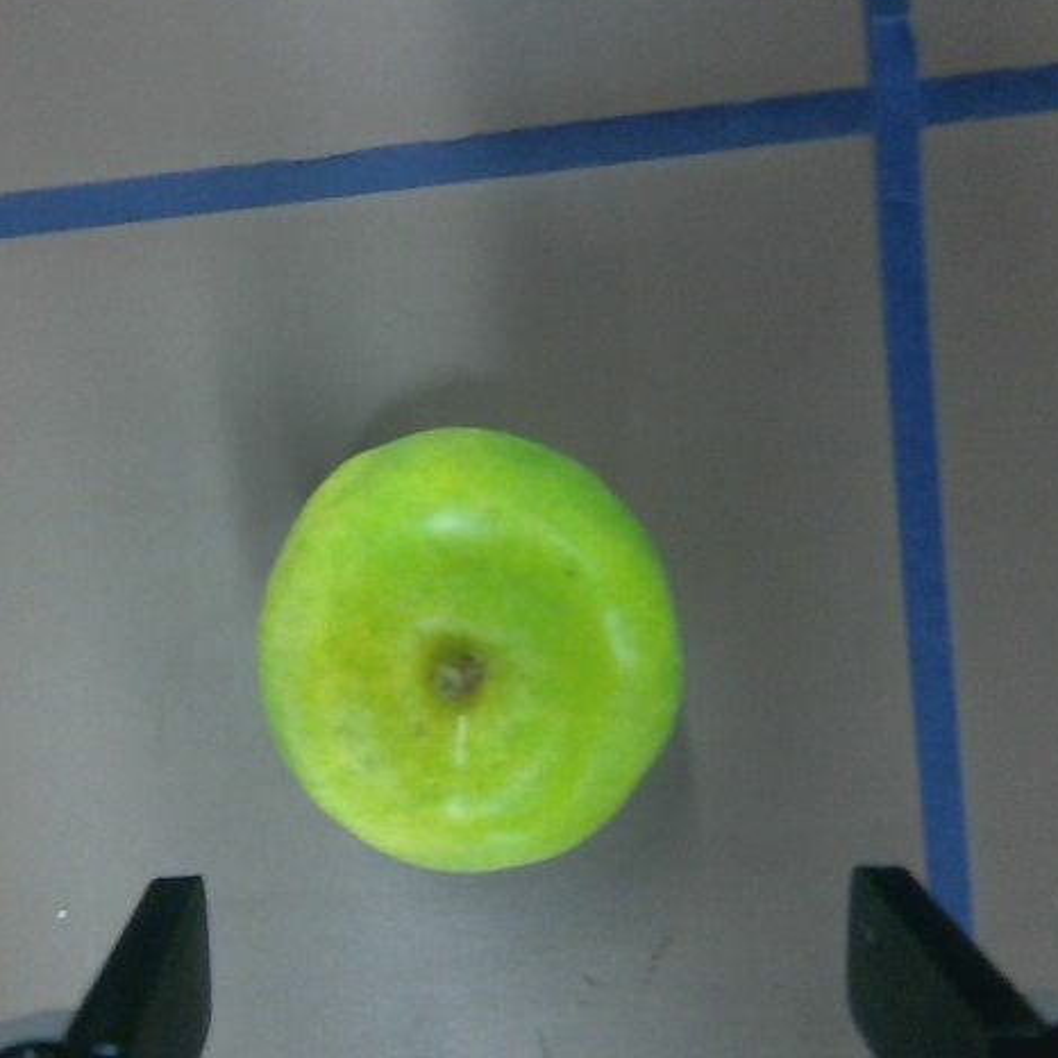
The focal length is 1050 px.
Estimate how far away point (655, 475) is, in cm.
21.5
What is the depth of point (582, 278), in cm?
21.1
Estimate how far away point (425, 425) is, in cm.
21.6
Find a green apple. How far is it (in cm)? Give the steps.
Location: (471, 650)
Edge pixels: (469, 430), (469, 870)
Span in the image = 870 - 430 = 440 px
Physical span ~ 7.9 cm
Distance from the camera = focal length * physical span / span in the image = 1050 * 7.9 / 440 = 18.9 cm
